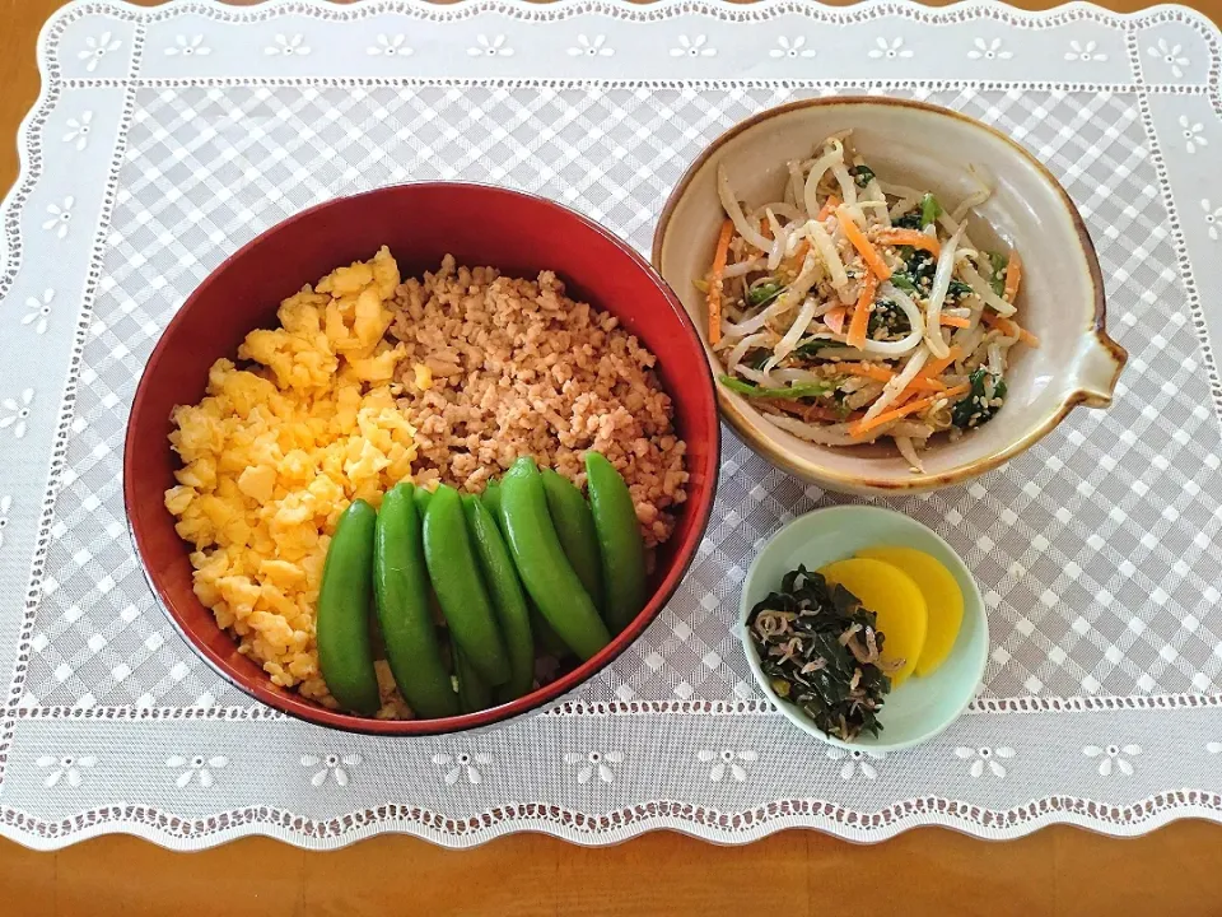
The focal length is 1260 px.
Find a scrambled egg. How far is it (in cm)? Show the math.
Pixel: (292, 461)
Opposite edges: (242, 648), (383, 247)
Size in pixels = √((383 − 242)² + (648 − 247)²) = 425 px
Actual size ≈ 13.3 cm
Distance = focal length × actual size ÷ size in pixels = 1260 × 13.3 ÷ 425 = 39.4 cm
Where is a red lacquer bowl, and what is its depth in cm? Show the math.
Pixel: (419, 250)
Opposite edges: (124, 484), (668, 291)
Size in pixels = √((668 − 124)² + (484 − 291)²) = 577 px
Actual size ≈ 18.5 cm
Distance = focal length × actual size ÷ size in pixels = 1260 × 18.5 ÷ 577 = 40.4 cm
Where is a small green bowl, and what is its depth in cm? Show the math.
Pixel: (917, 692)
Opposite edges: (797, 518), (952, 720)
Size in pixels = √((952 − 797)² + (720 − 518)²) = 255 px
Actual size ≈ 8.3 cm
Distance = focal length × actual size ÷ size in pixels = 1260 × 8.3 ÷ 255 = 41.0 cm
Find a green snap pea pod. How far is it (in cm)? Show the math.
Pixel: (409, 608)
Opposite edges: (388, 493), (429, 717)
Size in pixels = √((429 − 388)² + (717 − 493)²) = 228 px
Actual size ≈ 6.7 cm
Distance = focal length × actual size ÷ size in pixels = 1260 × 6.7 ÷ 228 = 37.0 cm
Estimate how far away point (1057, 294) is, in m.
0.416
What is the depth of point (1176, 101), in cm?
51.1
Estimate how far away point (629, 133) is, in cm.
49.9
